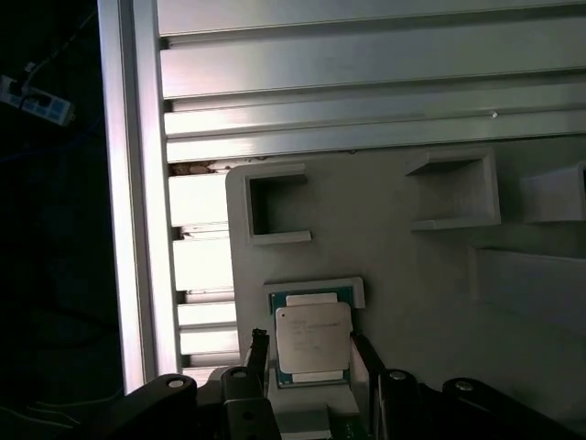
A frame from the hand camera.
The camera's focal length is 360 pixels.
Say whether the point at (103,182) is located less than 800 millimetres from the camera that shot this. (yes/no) no
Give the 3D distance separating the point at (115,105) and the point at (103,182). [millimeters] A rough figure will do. My estimate is 940 millimetres.
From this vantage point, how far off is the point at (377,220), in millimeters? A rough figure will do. Roughly 216 millimetres from the viewpoint.
